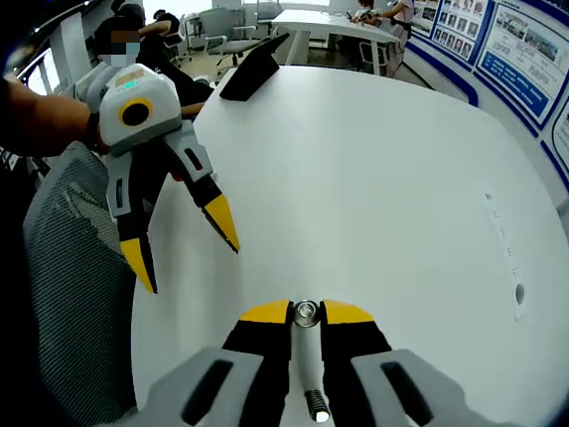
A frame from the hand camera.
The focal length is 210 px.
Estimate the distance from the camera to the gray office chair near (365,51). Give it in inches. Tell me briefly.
65.7 in from the camera.
